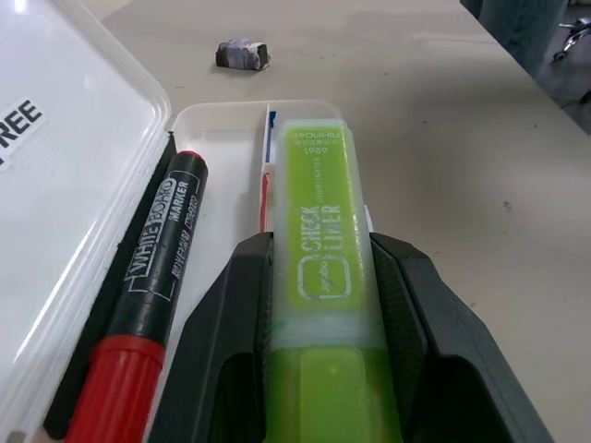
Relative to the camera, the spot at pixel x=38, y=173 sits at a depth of 11.7cm.
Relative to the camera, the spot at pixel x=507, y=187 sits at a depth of 17.5cm.
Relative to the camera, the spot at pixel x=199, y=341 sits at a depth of 6.1cm.
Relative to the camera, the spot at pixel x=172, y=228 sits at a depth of 12.9cm.
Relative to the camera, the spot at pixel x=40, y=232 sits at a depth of 11.0cm.
